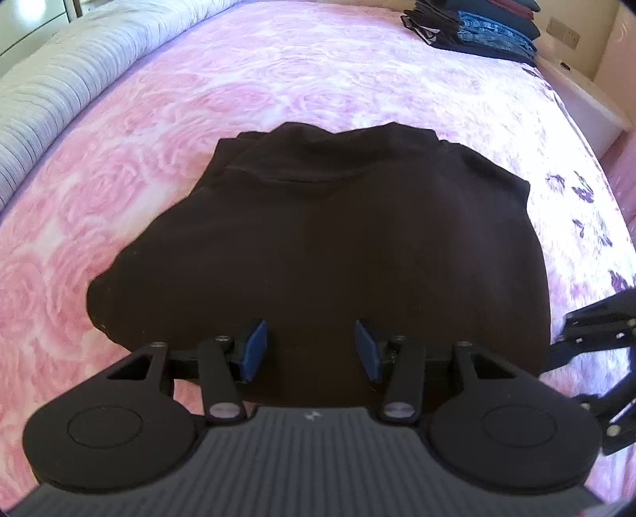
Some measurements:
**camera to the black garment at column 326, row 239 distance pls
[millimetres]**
182 mm

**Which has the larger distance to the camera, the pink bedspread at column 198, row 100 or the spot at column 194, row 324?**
the pink bedspread at column 198, row 100

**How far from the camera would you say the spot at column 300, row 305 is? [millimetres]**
164 mm

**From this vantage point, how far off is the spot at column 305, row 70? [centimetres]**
39.3 cm

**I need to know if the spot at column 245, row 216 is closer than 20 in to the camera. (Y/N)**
Y

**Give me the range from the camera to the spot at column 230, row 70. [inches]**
16.0 in

